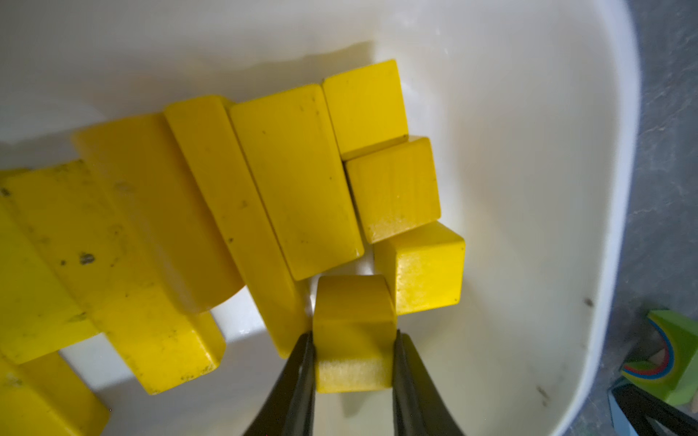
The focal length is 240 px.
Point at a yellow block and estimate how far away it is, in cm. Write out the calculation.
Position in the image: (354, 320)
Edges: (313, 334), (396, 333)
Size in the image = √((396 - 313)² + (334 - 333)²) = 83 px
Real size ≈ 2.9 cm
Depth = focal length × real size / size in the image = 240 × 2.9 / 83 = 8.4 cm
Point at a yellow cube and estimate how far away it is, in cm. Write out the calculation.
Position in the image: (391, 176)
Edges: (355, 204), (436, 175)
Size in the image = √((436 - 355)² + (204 - 175)²) = 86 px
Real size ≈ 3.0 cm
Depth = focal length × real size / size in the image = 240 × 3.0 / 86 = 8.4 cm
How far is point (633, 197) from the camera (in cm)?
15.2
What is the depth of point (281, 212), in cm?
7.9
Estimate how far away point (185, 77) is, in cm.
8.5
